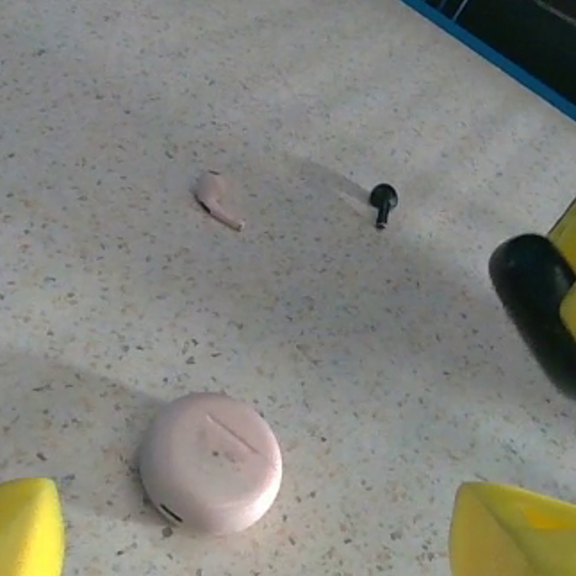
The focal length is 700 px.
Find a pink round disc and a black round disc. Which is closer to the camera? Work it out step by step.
Pink round disc: at (213, 460), depth: about 22.8 cm
Black round disc: at (539, 312), depth: about 17.3 cm
Comparison: 17.3 < 22.8
Closer to the camera: black round disc
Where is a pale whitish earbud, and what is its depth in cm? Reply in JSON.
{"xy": [213, 204], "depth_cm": 34.2}
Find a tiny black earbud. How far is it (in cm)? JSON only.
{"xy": [384, 205], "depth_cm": 39.2}
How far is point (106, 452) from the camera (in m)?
0.239
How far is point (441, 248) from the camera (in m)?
0.397
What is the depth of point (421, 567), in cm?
25.3
